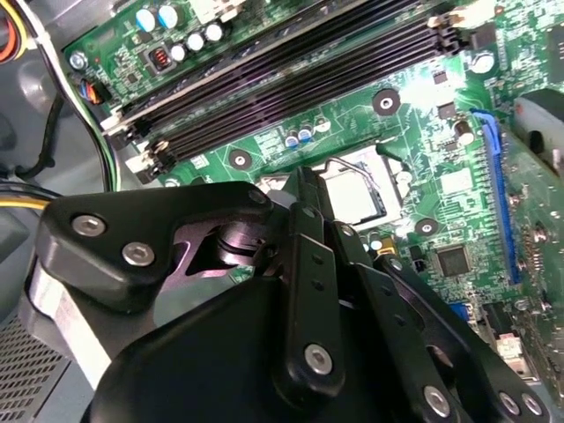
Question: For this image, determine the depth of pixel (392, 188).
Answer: Roughly 0.174 m from the viewpoint.

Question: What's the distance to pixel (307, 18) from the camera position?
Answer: Roughly 0.121 m.

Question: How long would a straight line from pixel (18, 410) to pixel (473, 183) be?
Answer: roughly 0.210 m

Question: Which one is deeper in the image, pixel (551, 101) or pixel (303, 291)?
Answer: Pixel (551, 101) is further away.

